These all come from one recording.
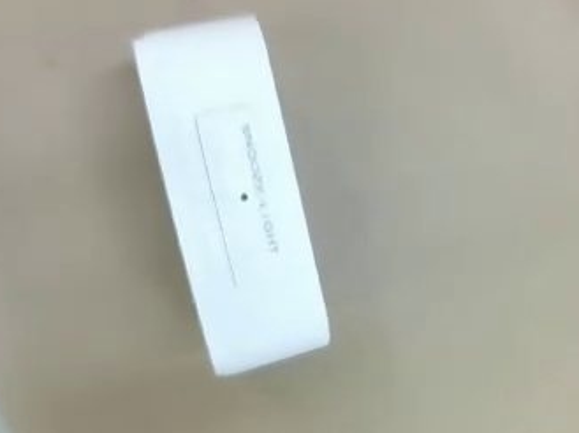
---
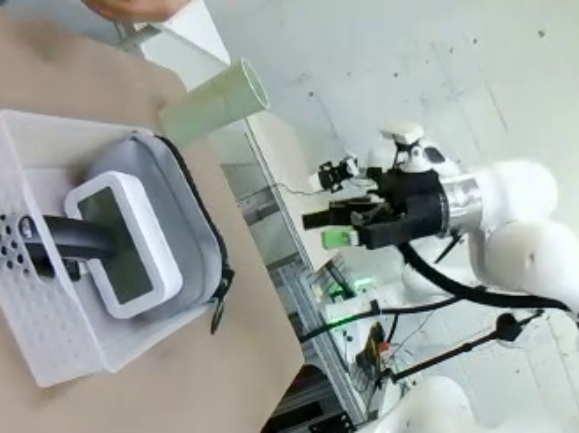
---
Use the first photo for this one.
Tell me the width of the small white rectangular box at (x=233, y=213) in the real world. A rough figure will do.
47 millimetres.
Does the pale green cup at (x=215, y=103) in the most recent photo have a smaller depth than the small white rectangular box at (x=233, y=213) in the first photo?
No.
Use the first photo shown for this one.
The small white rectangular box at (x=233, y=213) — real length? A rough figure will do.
132 millimetres.
